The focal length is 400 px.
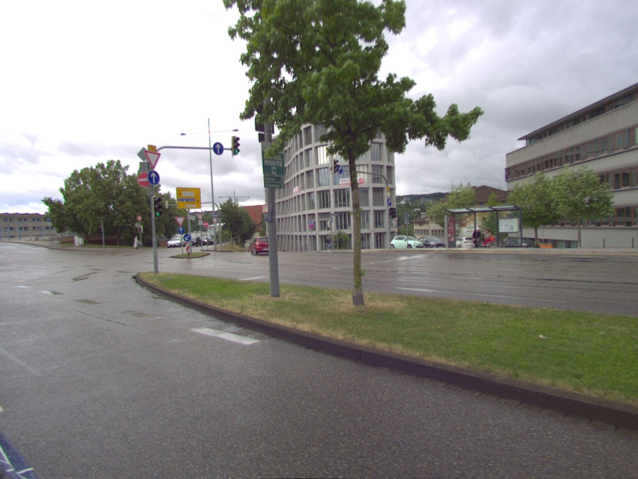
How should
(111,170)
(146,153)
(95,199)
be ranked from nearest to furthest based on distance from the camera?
(146,153) < (95,199) < (111,170)

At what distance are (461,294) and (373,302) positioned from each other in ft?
10.4

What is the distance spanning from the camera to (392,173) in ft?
226

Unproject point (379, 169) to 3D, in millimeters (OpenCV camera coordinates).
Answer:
(10010, -11383, 66321)

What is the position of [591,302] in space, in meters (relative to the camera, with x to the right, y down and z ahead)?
(5.97, 1.34, 8.89)

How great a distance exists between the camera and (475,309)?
761 cm

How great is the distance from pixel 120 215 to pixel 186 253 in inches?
1163

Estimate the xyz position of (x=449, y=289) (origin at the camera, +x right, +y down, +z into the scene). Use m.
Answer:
(3.72, 1.38, 11.51)

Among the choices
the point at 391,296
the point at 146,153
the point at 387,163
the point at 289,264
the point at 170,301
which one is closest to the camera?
the point at 391,296

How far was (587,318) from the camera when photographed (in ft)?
21.7

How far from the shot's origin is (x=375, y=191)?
216ft

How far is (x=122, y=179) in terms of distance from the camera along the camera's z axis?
2295 inches

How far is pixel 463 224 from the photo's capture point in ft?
115

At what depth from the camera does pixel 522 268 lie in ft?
56.4

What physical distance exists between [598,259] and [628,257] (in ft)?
5.59

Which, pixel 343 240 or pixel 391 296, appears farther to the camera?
pixel 343 240

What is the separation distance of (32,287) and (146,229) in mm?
52412

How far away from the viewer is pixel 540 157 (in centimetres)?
4841

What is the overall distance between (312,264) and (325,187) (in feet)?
146

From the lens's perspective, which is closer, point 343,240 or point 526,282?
point 526,282

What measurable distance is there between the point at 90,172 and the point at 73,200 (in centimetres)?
1075

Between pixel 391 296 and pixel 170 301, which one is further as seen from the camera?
pixel 170 301

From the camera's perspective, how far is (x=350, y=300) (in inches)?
352
